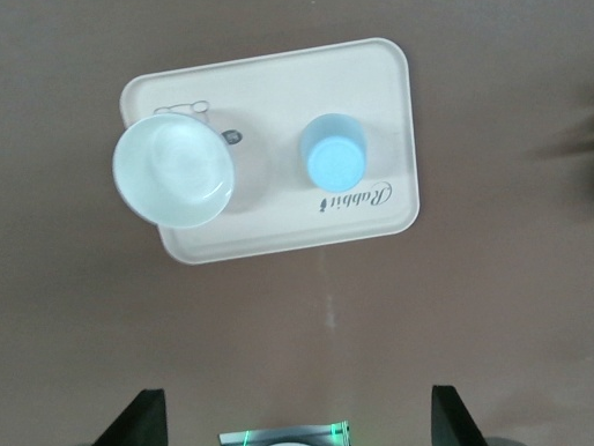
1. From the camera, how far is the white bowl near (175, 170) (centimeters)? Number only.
50.2
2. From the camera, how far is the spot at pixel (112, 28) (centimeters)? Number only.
46.8
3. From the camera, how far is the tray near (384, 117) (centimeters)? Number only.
49.0
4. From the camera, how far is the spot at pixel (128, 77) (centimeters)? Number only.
48.5
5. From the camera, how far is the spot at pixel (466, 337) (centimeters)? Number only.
59.4
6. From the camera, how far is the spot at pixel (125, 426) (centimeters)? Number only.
12.7
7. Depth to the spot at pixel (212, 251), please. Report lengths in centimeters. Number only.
55.5
